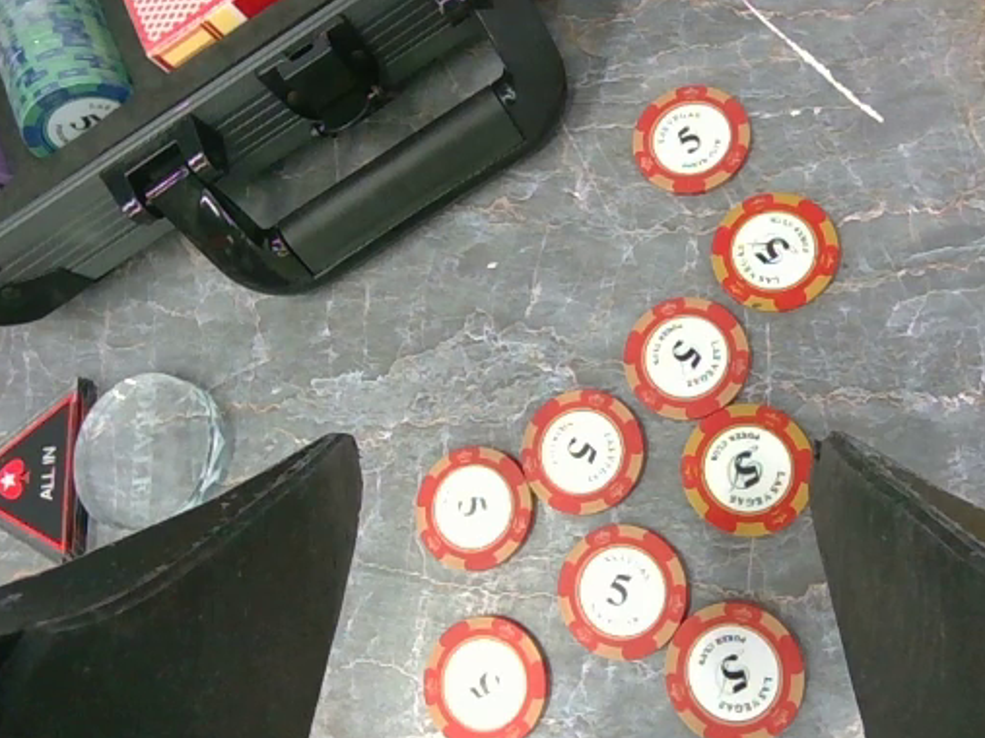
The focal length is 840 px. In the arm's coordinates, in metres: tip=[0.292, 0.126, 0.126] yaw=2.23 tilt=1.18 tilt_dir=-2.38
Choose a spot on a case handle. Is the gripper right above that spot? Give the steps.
Case handle: pixel (397, 175)
Where the gripper would land: (673, 510)
Offset right in the image ≈ -0.088 m
Offset up in the image ≈ 0.111 m
Image right, in the arm's axes = (cos(yaw), sin(yaw)) = (cos(2.23), sin(2.23)) = (-0.612, 0.790)
Image up, in the arm's axes = (-sin(yaw), cos(yaw)) = (-0.790, -0.612)
Move = offset right * image right + offset up * image up = -0.088 * (-0.612, 0.790) + 0.111 * (-0.790, -0.612) = (-0.034, -0.137) m
New position = tip + move = (0.292, 0.126) + (-0.034, -0.137) = (0.258, -0.011) m
Distance to move = sqrt((-0.034)^2 + (-0.137)^2) = 0.141 m
Lined up (within 0.02 m)? 0.141 >= 0.02, so no
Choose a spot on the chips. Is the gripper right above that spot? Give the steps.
Chips: pixel (620, 585)
Where the gripper would land: (673, 510)
Offset right in the image ≈ -0.017 m
Offset up in the image ≈ -0.022 m
Image right, in the arm's axes = (cos(yaw), sin(yaw)) = (cos(2.23), sin(2.23)) = (-0.612, 0.790)
Image up, in the arm's axes = (-sin(yaw), cos(yaw)) = (-0.790, -0.612)
Move = offset right * image right + offset up * image up = -0.017 * (-0.612, 0.790) + (-0.022) * (-0.790, -0.612) = (0.028, 0.000) m
New position = tip + move = (0.292, 0.126) + (0.028, 0.000) = (0.320, 0.126) m
Distance to move = sqrt(0.028^2 + 0.000^2) = 0.028 m
Lined up (within 0.02 m)? 0.028 >= 0.02, so no
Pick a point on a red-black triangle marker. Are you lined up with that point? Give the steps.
Red-black triangle marker: pixel (26, 469)
Where the gripper would land: (673, 510)
Offset right in the image ≈ -0.241 m
Offset up in the image ≈ 0.019 m
Image right, in the arm's axes = (cos(yaw), sin(yaw)) = (cos(2.23), sin(2.23)) = (-0.612, 0.790)
Image up, in the arm's axes = (-sin(yaw), cos(yaw)) = (-0.790, -0.612)
Move = offset right * image right + offset up * image up = -0.241 * (-0.612, 0.790) + 0.019 * (-0.790, -0.612) = (0.132, -0.202) m
New position = tip + move = (0.292, 0.126) + (0.132, -0.202) = (0.424, -0.076) m
Distance to move = sqrt(0.132^2 + (-0.202)^2) = 0.241 m
Lined up (within 0.02 m)? 0.241 >= 0.02, so no
